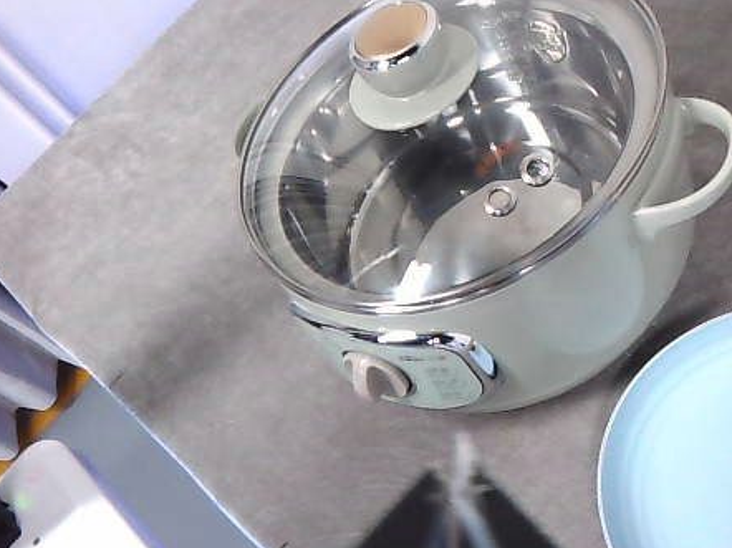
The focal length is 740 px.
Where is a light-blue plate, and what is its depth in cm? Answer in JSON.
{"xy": [716, 424], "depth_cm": 40.1}
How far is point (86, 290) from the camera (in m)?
0.640
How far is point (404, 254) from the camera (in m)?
0.487
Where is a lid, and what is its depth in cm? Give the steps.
Pixel: (454, 93)
Endpoints: (267, 260), (643, 3)
Size in pixels = √((643 − 267)² + (260 − 3)²) = 455 px
Actual size ≈ 22.8 cm
Distance = focal length × actual size / size in pixels = 740 × 22.8 / 455 = 37.1 cm
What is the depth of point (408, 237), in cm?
49.3
